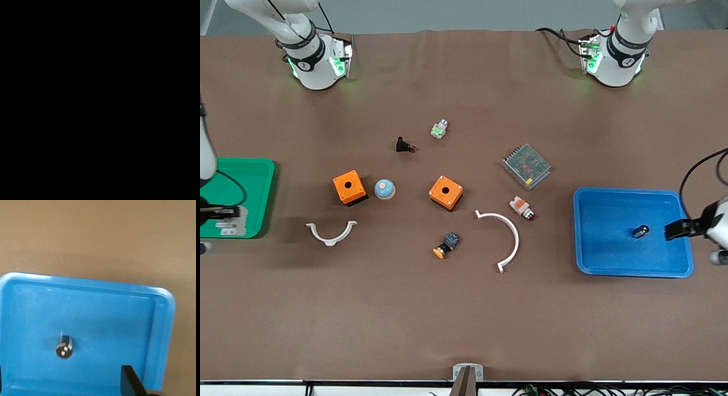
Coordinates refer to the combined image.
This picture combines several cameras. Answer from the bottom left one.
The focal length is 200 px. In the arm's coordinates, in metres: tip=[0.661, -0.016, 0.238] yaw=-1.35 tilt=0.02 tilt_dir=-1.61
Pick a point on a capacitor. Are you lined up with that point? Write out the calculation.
Capacitor: pixel (64, 346)
Going straight down, the gripper lands at: (66, 319)
Error right in the picture ≈ -0.004 m
Error up in the picture ≈ -0.039 m
Picture right, in the arm's axes = (cos(yaw), sin(yaw)) = (cos(-1.35), sin(-1.35)) = (0.219, -0.976)
Picture up, in the arm's axes = (-sin(yaw), cos(yaw)) = (0.976, 0.219)
Move = error right × picture right + error up × picture up = -0.004 × (0.219, -0.976) + (-0.039) × (0.976, 0.219) = (-0.039, -0.005) m
Target = tip + move = (0.661, -0.016) + (-0.039, -0.005) = (0.622, -0.021) m
Distance to move = √((-0.039)² + (-0.005)²) = 0.039 m
Lined up (within 0.02 m)? 0.039 ≥ 0.02, so no
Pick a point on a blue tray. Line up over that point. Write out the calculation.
Blue tray: pixel (114, 323)
Going straight down, the gripper lands at: (66, 319)
Error right in the picture ≈ 0.096 m
Error up in the picture ≈ -0.011 m
Picture right, in the arm's axes = (cos(yaw), sin(yaw)) = (cos(-1.35), sin(-1.35)) = (0.219, -0.976)
Picture up, in the arm's axes = (-sin(yaw), cos(yaw)) = (0.976, 0.219)
Move = error right × picture right + error up × picture up = 0.096 × (0.219, -0.976) + (-0.011) × (0.976, 0.219) = (0.010, -0.096) m
Target = tip + move = (0.661, -0.016) + (0.010, -0.096) = (0.671, -0.112) m
Distance to move = √(0.010² + (-0.096)²) = 0.097 m
Lined up before the move (within 0.02 m)? 0.097 ≥ 0.02, so no
